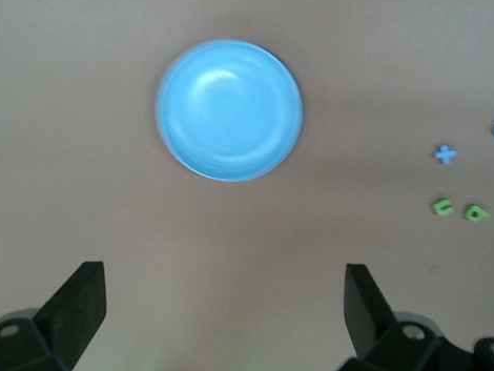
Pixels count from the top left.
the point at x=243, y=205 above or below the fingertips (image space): Above.
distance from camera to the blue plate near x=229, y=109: 0.592 metres.
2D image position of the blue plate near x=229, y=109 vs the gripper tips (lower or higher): Higher.
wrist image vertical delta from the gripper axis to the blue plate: Up 0.058 metres.
